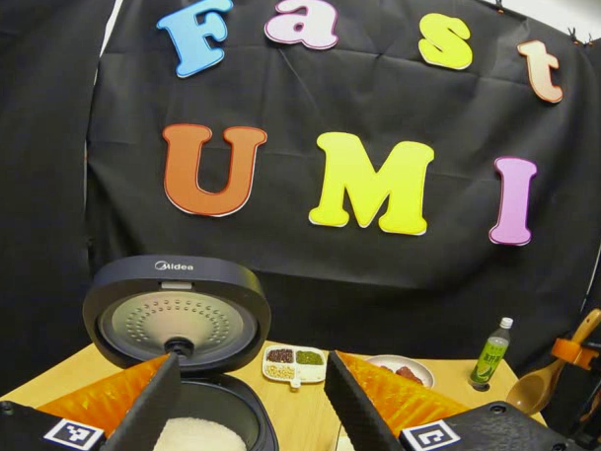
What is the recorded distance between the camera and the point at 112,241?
914mm

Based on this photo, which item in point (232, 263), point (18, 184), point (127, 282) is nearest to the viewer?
point (127, 282)

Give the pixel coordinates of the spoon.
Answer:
[549,378]

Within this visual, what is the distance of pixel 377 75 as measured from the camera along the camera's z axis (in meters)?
0.791

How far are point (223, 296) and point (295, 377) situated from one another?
0.404m

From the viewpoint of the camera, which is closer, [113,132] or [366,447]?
[366,447]

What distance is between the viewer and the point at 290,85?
83.3cm

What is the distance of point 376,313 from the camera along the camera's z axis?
2.807 feet

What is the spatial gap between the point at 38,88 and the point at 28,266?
62.5 cm

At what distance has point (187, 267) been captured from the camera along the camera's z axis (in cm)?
28.4

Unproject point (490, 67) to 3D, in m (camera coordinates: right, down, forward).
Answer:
(0.607, -0.541, 0.723)

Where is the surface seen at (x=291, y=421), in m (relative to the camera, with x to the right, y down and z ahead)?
(-0.004, 0.397, 0.460)

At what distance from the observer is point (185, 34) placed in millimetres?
820

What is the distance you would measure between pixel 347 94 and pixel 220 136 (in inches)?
15.55

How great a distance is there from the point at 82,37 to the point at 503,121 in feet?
4.490

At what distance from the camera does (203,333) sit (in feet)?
1.209

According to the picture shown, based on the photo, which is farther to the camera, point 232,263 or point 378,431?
point 232,263

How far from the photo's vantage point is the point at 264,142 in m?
0.857
